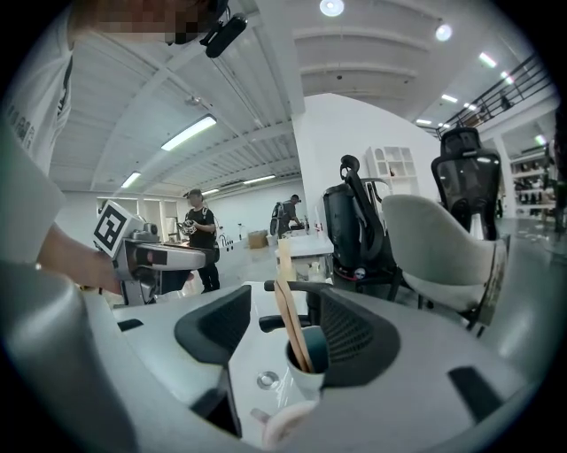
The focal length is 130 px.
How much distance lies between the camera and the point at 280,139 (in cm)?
279.5

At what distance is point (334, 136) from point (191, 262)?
122.56 inches

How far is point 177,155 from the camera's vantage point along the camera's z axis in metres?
2.475

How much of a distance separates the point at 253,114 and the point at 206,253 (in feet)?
8.346

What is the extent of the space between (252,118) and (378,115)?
2.772m

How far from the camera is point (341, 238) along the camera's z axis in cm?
134.2

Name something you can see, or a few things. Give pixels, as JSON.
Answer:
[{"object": "cup", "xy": [304, 379]}, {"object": "toothbrush", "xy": [286, 305]}]

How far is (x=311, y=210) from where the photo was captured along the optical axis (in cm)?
186.6

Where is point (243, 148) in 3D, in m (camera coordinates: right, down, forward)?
(-0.972, -1.816, 2.900)

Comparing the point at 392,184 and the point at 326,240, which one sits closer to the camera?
the point at 326,240

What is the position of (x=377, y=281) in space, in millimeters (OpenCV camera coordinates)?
(822, 510, 971)

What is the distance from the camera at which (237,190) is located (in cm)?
504.3

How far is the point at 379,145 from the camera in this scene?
2088mm

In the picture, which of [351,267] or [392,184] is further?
[392,184]

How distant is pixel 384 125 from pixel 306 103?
1819 millimetres

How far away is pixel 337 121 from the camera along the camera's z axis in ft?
7.689

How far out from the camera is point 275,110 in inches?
73.39

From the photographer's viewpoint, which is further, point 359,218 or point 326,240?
point 326,240
